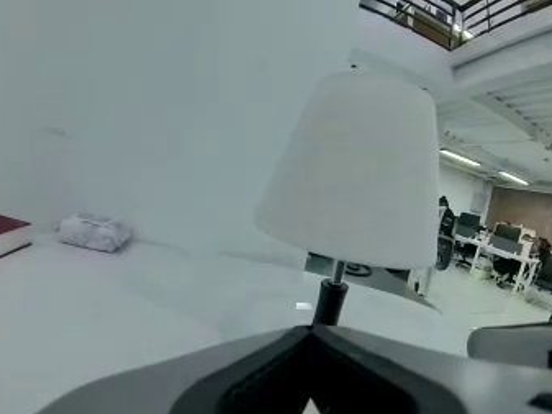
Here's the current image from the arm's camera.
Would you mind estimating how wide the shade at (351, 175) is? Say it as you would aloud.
Fifteen centimetres
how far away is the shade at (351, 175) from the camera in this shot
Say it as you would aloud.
Twenty centimetres
